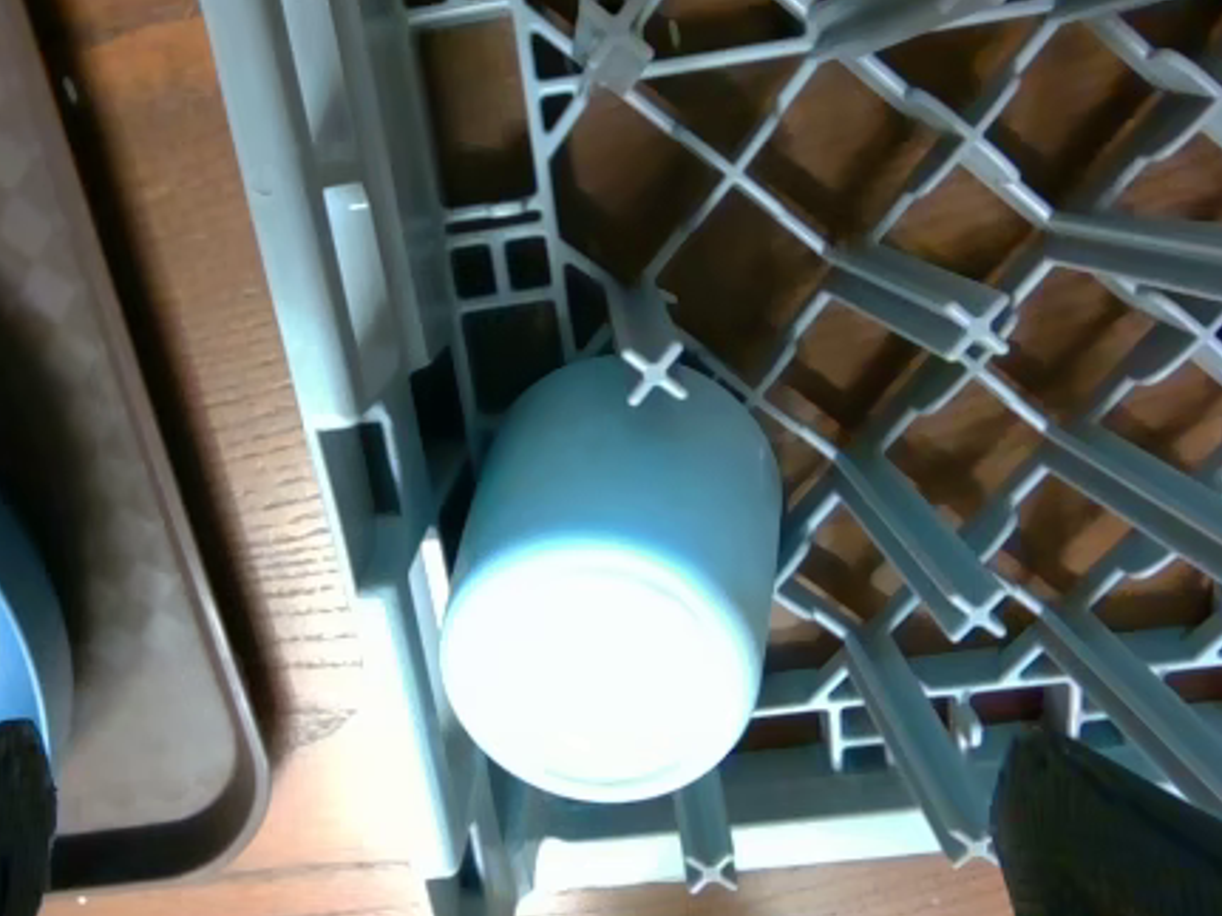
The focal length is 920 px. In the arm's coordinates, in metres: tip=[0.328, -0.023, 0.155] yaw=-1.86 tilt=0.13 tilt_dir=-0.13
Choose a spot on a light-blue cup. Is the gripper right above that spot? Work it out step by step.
Light-blue cup: pixel (616, 557)
Where the gripper would land: (544, 568)
Error right in the image: about 0.012 m
Error up in the image: about 0.002 m
Image right, in the arm's axes = (cos(yaw), sin(yaw)) = (cos(-1.86), sin(-1.86)) = (-0.285, -0.958)
Image up, in the arm's axes = (-sin(yaw), cos(yaw)) = (0.958, -0.285)
Move = error right * image right + error up * image up = 0.012 * (-0.285, -0.958) + 0.002 * (0.958, -0.285) = (-0.002, -0.012) m
Target = tip + move = (0.328, -0.023) + (-0.002, -0.012) = (0.326, -0.035) m
Distance to move = sqrt((-0.002)^2 + (-0.012)^2) = 0.012 m
Lined up (within 0.02 m)? 0.012 < 0.02, so yes
